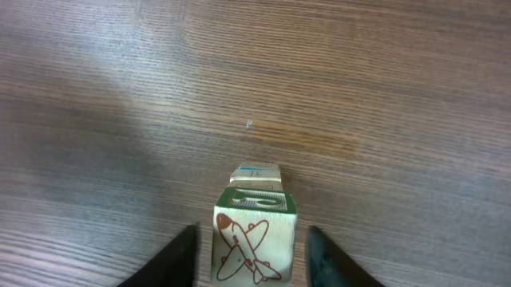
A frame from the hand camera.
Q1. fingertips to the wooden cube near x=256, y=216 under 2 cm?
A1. Yes

